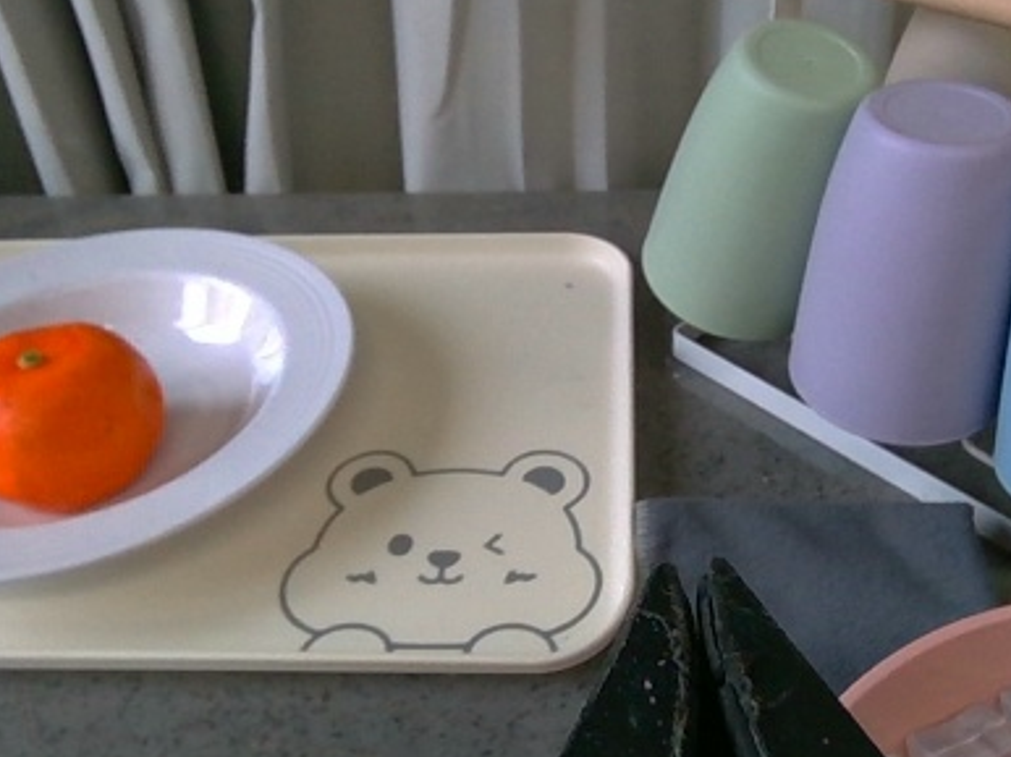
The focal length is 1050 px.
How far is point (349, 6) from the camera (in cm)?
56.7
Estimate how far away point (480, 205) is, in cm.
61.0
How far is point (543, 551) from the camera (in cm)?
38.4
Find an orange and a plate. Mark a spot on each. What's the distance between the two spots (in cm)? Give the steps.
Orange: at (58, 404), depth ≈ 37.1 cm
Plate: at (237, 320), depth ≈ 47.3 cm
Difference across the image ≈ 4.4 cm
Depth difference = 47.3 − 37.1 = 10.2 cm
Total distance = √(difference across the image² + depth difference²) = √(4.4² + 10.2²) = 11.1 cm
